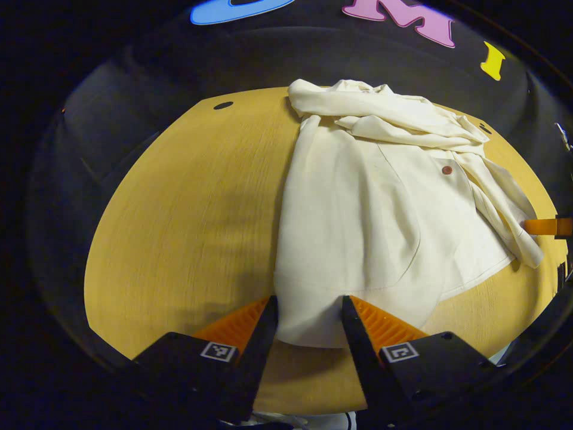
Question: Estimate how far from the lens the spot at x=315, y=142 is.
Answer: 24.7 cm

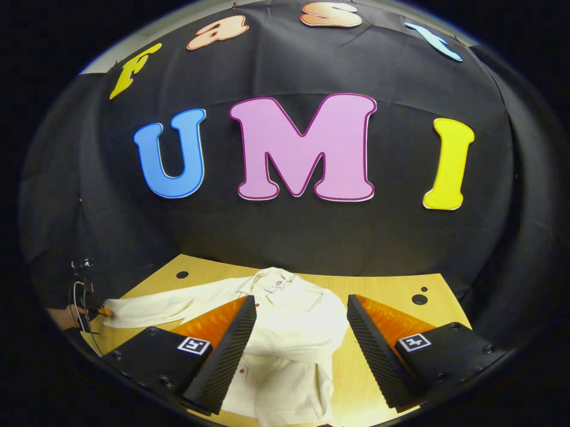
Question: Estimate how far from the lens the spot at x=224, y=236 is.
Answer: 63.1 cm

